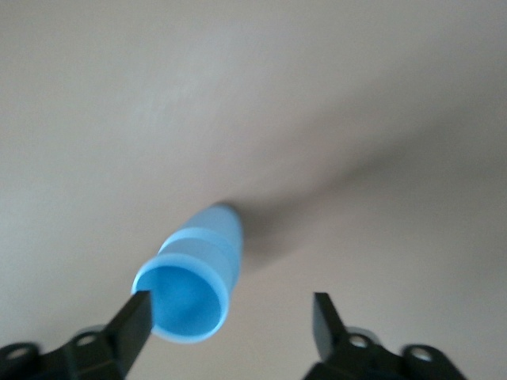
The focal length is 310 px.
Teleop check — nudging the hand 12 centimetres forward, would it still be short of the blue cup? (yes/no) no
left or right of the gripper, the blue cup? Confirmed: left.
